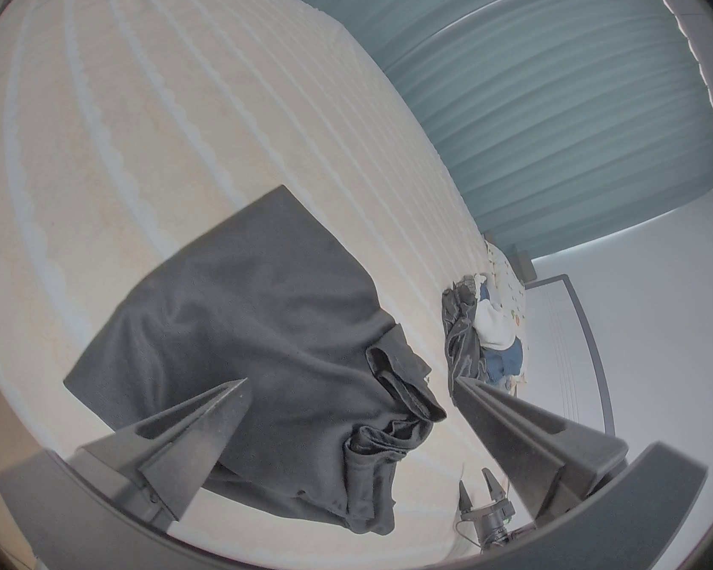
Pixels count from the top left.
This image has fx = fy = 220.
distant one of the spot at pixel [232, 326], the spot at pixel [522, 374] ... The spot at pixel [522, 374].
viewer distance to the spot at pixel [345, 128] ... 35 cm.
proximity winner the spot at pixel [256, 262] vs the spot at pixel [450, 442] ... The spot at pixel [256, 262].
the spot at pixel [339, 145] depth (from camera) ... 32 cm.
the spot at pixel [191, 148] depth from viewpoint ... 14 cm.
